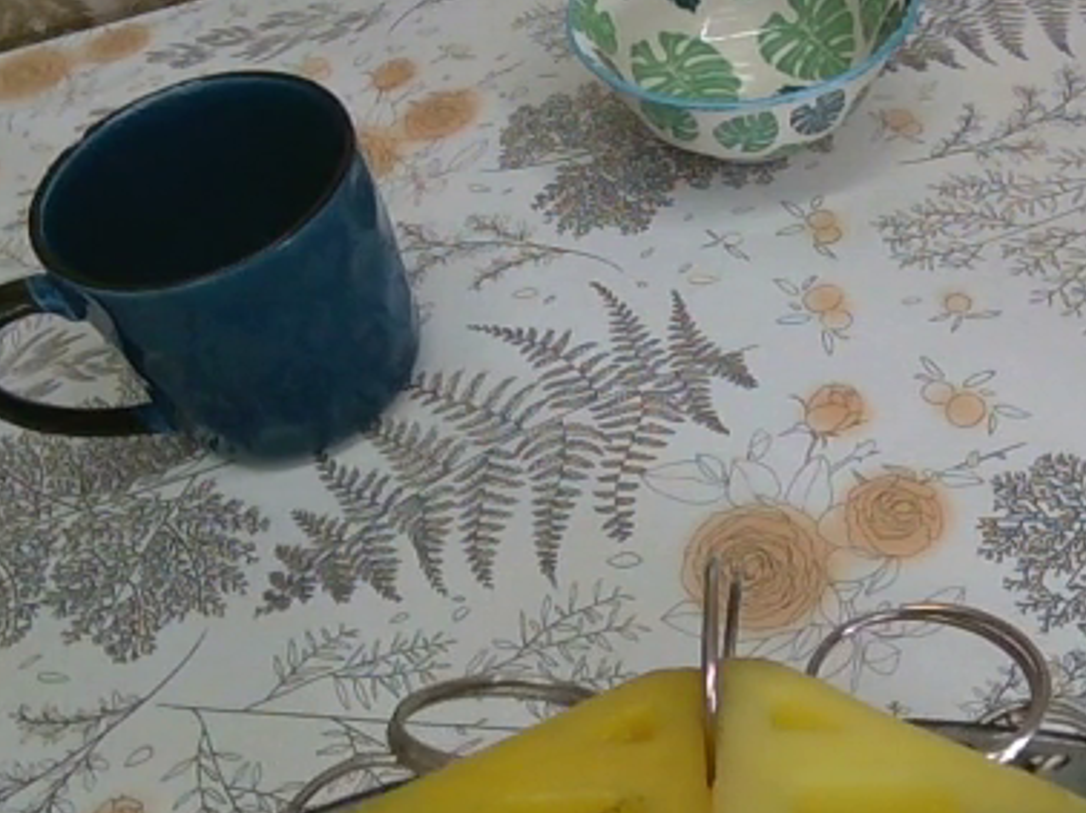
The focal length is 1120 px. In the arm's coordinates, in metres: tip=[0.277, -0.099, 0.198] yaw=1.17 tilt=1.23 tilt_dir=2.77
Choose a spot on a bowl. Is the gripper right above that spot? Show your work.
Bowl: pixel (745, 21)
Where the gripper would land: below the image
Offset right in the image ≈ 0.004 m
Offset up in the image ≈ 0.351 m
Image right, in the arm's axes = (cos(yaw), sin(yaw)) = (cos(1.17), sin(1.17)) = (0.390, 0.921)
Image up, in the arm's axes = (-sin(yaw), cos(yaw)) = (-0.921, 0.390)
Move = offset right × image right + offset up × image up = 0.004 × (0.390, 0.921) + 0.351 × (-0.921, 0.390) = (-0.322, 0.141) m
New position = tip + move = (0.277, -0.099) + (-0.322, 0.141) = (-0.045, 0.042) m
Length of the move = √((-0.322)² + 0.141²) = 0.352 m
Lined up (within 0.02 m)? 0.352 ≥ 0.02, so no
